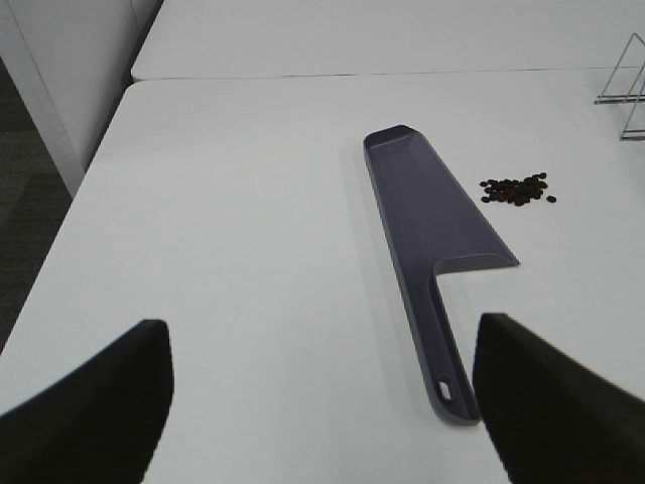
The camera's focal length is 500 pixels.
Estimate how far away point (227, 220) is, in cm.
48.6
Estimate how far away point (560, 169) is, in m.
0.524
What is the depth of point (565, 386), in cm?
8.5
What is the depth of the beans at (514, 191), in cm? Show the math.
True span ~ 6.4 cm
Opposite edges: (486, 195), (547, 187)
Apparent span = sqrt((547 - 486)**2 + (195 - 187)**2) = 62 px
Distance from the camera = focal length * true span / apparent span = 500 * 6.4 / 62 = 51.6 cm
